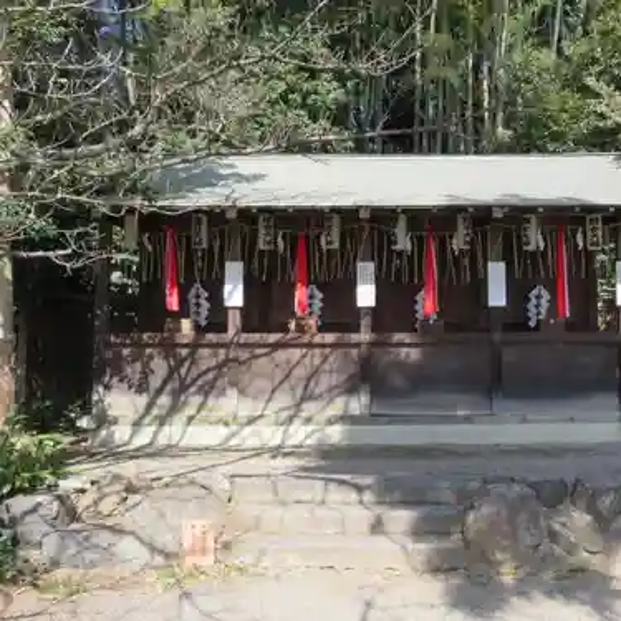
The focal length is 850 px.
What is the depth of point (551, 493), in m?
6.850
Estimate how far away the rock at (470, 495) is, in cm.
700.8
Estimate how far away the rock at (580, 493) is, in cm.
676.2
